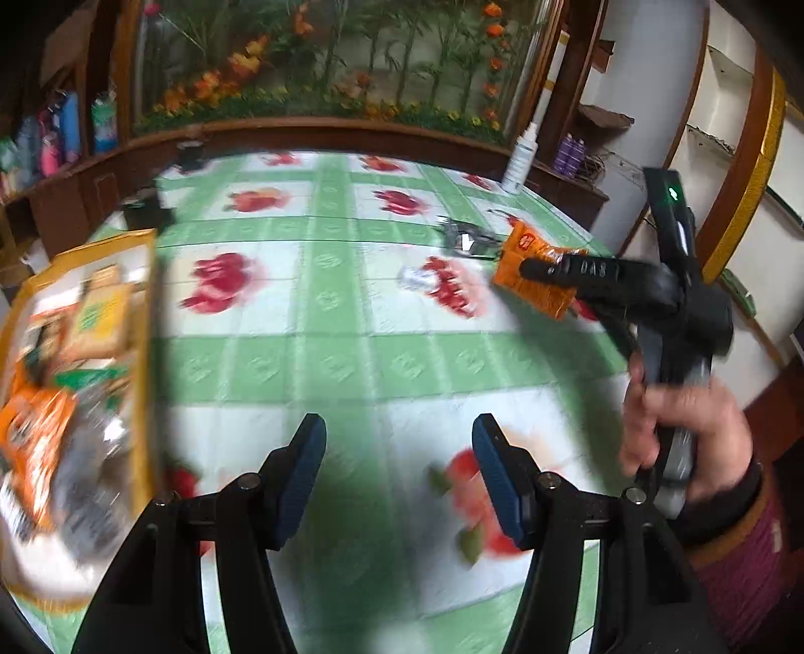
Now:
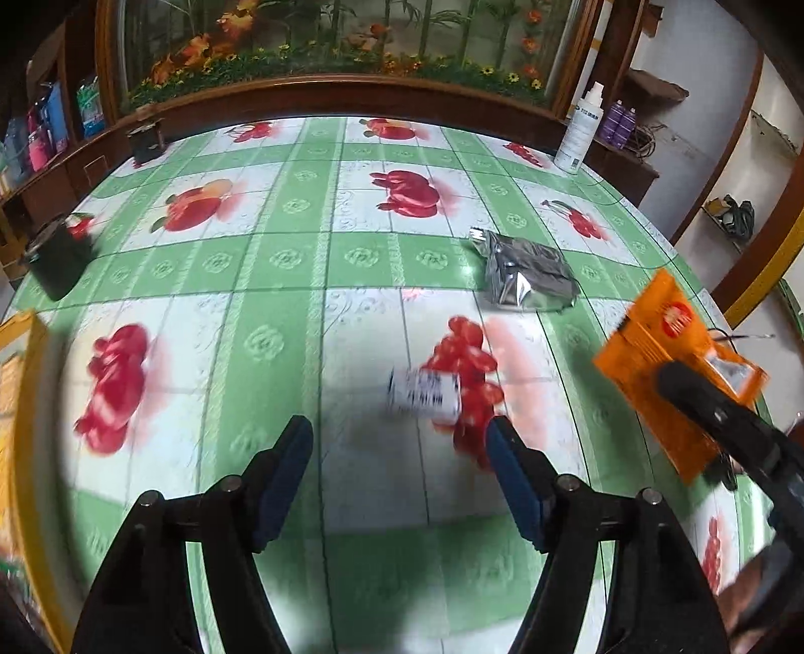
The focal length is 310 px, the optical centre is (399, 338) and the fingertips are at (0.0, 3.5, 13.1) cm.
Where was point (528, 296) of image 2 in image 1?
[472, 247]
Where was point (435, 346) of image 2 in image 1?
[422, 266]
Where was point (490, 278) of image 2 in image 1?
[450, 239]
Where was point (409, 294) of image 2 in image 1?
[405, 245]
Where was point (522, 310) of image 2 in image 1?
[470, 255]
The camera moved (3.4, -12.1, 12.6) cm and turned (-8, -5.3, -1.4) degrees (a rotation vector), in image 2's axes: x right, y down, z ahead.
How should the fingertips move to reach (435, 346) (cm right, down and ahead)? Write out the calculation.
Same point in image 1: (422, 266)
Lens distortion: small
Corrected for the turn = (422, 266) rotated by (8, 5.3, 1.4) degrees = (455, 218)
Shift in y = 218 - 346 = -128 px
Pixels from centre = 218 - 338 = -120 px
Depth = (focal length * move down - pixels from centre * move ahead) / shift = (310 * (-12.1) - (-120) * 12.6) / (-128) = (-3751 - (-1512)) / (-128) = -2239 / (-128) = 17.5 cm
Right of the camera = (x - centre x) * depth / focal length = (435 - 399) * 17.5 / 310 = 2.0 cm
Down from the camera = (y - centre y) * depth / focal length = (346 - 338) * 17.5 / 310 = 0.5 cm
From the fingertips = (right, down, depth) - fingertips = (2.0, 0.5, 17.5) - (0.0, 3.5, 13.1) = (2.0, -3.0, 4.4) cm
Would closing now pinch that exact spot? no
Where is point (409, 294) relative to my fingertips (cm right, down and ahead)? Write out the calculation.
Same point in image 1: (405, 245)
Lens distortion: small
Corrected for the turn = (405, 245) rotated by (8, 5.3, 1.4) degrees = (438, 195)
Shift in y = 195 - 294 = -99 px
Pixels from centre = 195 - 338 = -143 px
Depth = (focal length * move down - pixels from centre * move ahead) / shift = (310 * (-12.1) - (-143) * 12.6) / (-99) = (-3751 - (-1801.8)) / (-99) = -1949.2 / (-99) = 19.7 cm
Right of the camera = (x - centre x) * depth / focal length = (409 - 399) * 19.7 / 310 = 0.6 cm
Down from the camera = (y - centre y) * depth / focal length = (294 - 338) * 19.7 / 310 = -2.8 cm
From the fingertips = (right, down, depth) - fingertips = (0.6, -2.8, 19.7) - (0.0, 3.5, 13.1) = (0.6, -6.3, 6.6) cm
Would closing now pinch that exact spot? no
